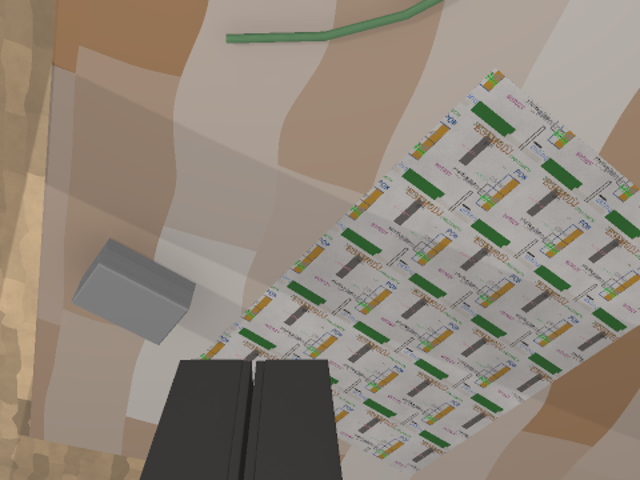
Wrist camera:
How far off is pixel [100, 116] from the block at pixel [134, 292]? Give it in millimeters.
112 millimeters.

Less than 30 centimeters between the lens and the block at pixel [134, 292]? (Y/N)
N.

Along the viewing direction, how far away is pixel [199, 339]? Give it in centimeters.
54.0 centimeters.

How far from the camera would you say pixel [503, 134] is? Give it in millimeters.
427 millimeters.

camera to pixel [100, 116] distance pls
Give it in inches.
17.0 inches.

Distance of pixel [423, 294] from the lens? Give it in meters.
0.503 meters.

